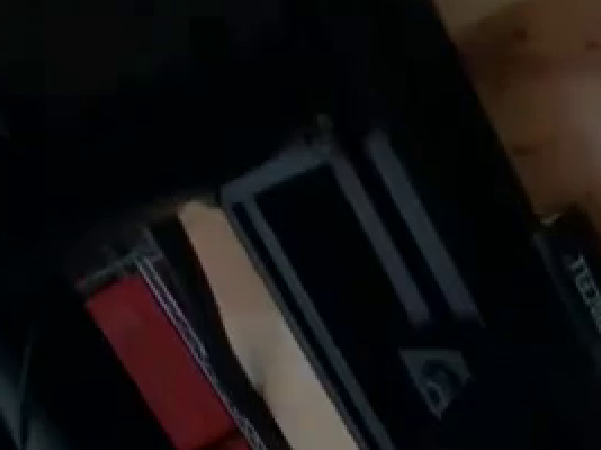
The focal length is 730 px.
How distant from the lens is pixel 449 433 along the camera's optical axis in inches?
2.85

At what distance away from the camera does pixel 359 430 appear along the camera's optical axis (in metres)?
0.169

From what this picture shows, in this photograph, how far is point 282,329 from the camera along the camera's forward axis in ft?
0.714

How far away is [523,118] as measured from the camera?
4.29 inches

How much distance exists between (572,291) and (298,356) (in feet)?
0.395

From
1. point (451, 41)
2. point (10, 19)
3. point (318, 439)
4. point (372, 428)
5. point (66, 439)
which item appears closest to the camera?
point (10, 19)

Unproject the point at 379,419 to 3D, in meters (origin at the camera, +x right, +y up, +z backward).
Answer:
(0.017, -0.043, -0.158)

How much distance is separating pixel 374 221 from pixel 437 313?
19 millimetres

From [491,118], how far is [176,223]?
138mm

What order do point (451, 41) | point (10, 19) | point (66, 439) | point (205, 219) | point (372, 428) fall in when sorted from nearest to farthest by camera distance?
1. point (10, 19)
2. point (451, 41)
3. point (372, 428)
4. point (205, 219)
5. point (66, 439)

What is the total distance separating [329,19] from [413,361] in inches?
2.27

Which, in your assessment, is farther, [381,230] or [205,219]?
[205,219]

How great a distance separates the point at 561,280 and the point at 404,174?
3.0cm

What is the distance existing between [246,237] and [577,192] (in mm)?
83

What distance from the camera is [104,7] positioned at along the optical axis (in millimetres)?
94

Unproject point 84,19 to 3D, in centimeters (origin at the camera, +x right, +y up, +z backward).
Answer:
(-2.5, 2.4, -9.2)

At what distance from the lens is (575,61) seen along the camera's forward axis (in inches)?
3.79

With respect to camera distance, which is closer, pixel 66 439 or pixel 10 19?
pixel 10 19

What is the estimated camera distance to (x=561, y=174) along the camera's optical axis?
0.354 feet

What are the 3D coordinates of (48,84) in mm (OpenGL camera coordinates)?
(-28, 16, -90)

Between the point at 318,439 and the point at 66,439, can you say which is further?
the point at 66,439

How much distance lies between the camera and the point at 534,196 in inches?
4.53

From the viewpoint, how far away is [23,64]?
90mm
